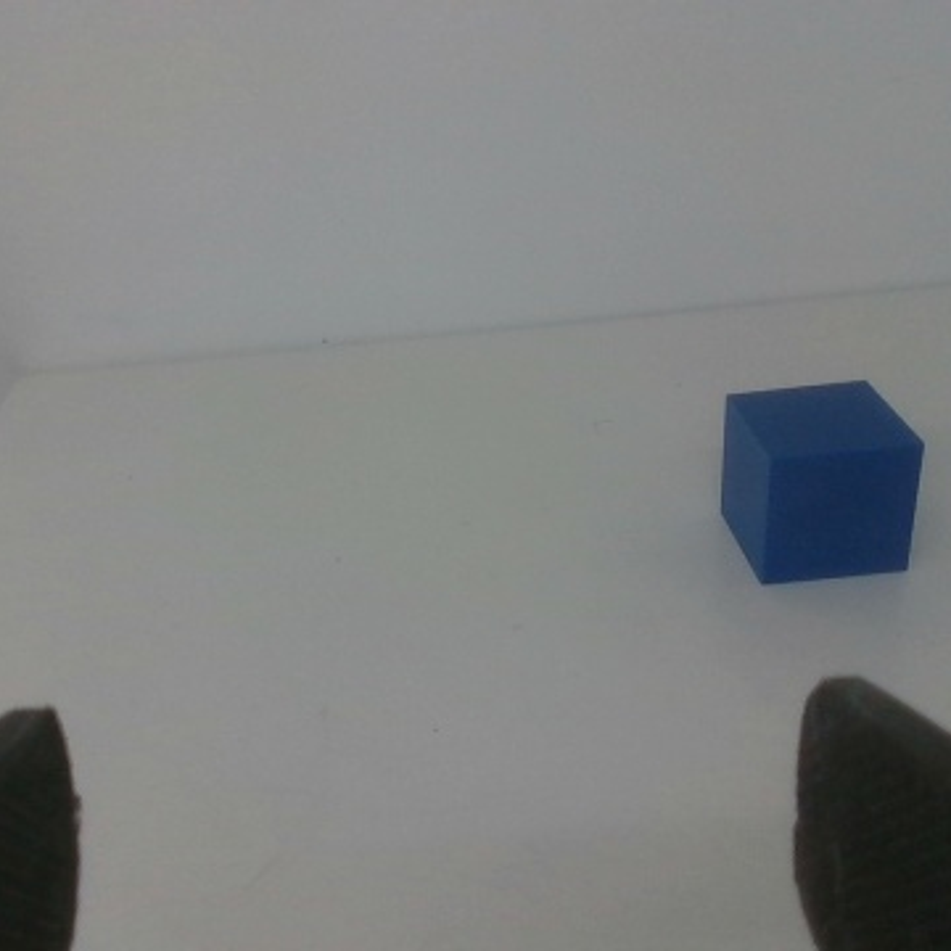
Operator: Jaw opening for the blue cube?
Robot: 66 millimetres
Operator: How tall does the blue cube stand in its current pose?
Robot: 51 millimetres
